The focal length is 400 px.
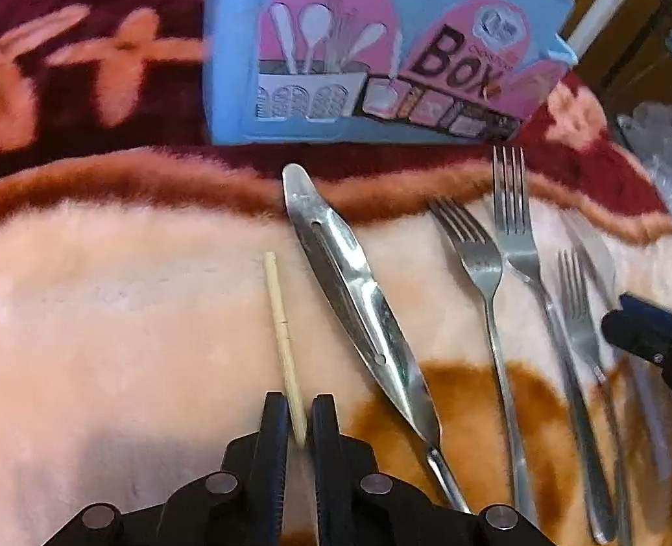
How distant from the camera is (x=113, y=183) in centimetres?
13.8

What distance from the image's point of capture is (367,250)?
15.4cm

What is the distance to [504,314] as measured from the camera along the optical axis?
162 millimetres

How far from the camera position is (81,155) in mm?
144

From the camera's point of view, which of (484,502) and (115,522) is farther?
(484,502)

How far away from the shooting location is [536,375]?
0.153 m

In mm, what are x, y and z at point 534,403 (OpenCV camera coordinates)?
(84, 53, 147)

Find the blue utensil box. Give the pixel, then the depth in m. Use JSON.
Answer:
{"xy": [377, 33], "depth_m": 0.129}

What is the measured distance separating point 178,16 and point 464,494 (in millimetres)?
293

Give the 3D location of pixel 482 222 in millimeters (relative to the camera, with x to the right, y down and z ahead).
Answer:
(69, -25, 180)

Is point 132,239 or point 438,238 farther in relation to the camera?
point 438,238

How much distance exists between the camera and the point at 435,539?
0.059 metres

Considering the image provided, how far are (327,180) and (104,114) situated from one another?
11.1 cm

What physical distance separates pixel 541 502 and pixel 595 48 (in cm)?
145.9

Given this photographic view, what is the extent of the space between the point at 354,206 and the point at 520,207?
0.087 meters

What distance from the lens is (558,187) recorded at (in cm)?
21.6

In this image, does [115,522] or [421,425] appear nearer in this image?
[115,522]

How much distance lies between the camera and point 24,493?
83 mm

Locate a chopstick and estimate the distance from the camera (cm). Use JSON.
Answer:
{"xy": [283, 334], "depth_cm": 12.9}
